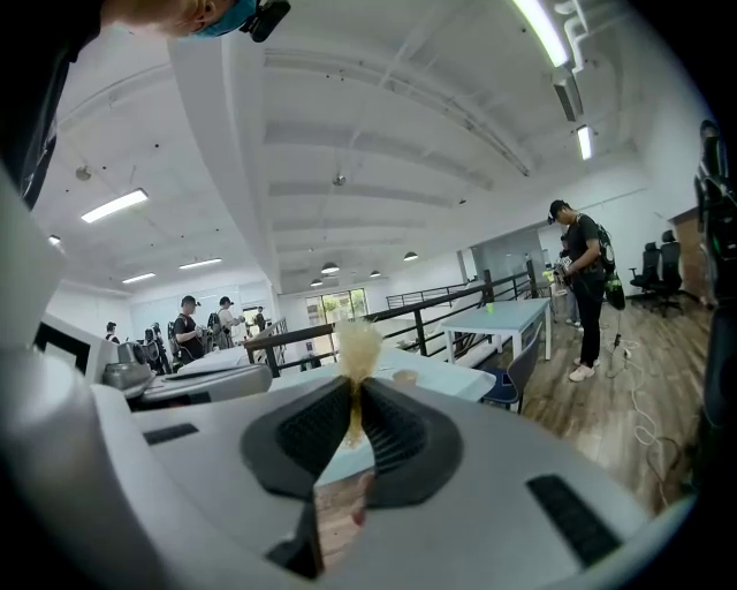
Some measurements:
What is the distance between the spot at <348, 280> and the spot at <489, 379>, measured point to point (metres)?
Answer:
6.687 metres
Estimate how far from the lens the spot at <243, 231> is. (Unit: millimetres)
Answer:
1676 millimetres
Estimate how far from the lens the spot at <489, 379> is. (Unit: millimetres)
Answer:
633 millimetres
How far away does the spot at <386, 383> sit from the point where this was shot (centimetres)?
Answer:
9.3 centimetres
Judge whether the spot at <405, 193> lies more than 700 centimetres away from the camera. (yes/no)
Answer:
no
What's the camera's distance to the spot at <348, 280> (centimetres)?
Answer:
717.2 centimetres
